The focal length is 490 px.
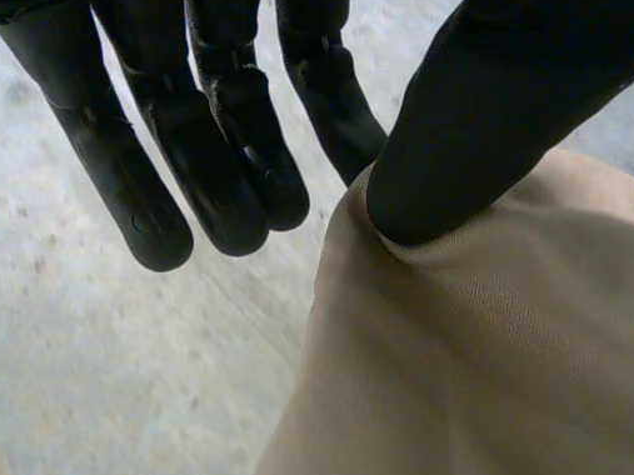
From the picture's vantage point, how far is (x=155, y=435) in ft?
1.896

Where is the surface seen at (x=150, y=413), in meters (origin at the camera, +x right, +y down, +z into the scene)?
(-0.206, 0.218, 0.589)

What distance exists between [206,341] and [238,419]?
10.8 centimetres

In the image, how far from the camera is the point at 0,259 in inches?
25.12

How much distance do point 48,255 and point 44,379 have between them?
17.0cm

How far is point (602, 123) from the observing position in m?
0.965

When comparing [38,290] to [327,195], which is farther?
[327,195]

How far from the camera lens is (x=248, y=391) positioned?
0.623 m

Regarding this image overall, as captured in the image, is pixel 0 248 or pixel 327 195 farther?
pixel 327 195

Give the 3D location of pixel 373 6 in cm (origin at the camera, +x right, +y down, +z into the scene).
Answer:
(11.1, -46.0, 100.3)

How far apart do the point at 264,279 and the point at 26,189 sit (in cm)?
36.9

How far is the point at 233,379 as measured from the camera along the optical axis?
626 mm

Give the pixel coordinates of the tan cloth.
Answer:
[514,380]

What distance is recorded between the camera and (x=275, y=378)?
63.7cm

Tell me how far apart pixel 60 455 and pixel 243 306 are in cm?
28.5

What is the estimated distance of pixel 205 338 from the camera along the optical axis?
2.111 ft

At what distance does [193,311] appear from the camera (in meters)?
0.657
